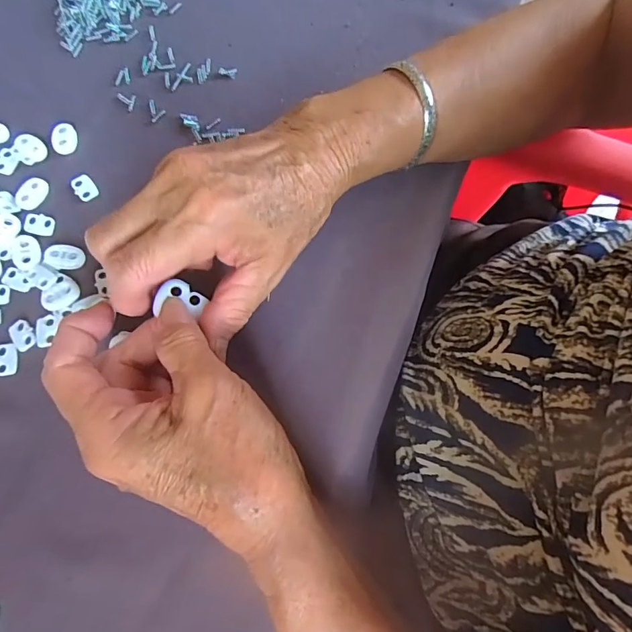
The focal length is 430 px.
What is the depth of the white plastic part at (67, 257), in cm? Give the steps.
Endpoints: (43, 257), (85, 257)
Real size: about 2.6 cm
Size in the image = 85 - 43 = 42 px
Depth = focal length * real size / size in the image = 430 * 2.6 / 42 = 26.6 cm
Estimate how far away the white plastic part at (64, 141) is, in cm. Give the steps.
Endpoints: (64, 123), (64, 155)
Real size: about 2.2 cm
Size in the image = 155 - 123 = 32 px
Depth = focal length * real size / size in the image = 430 * 2.2 / 32 = 29.6 cm
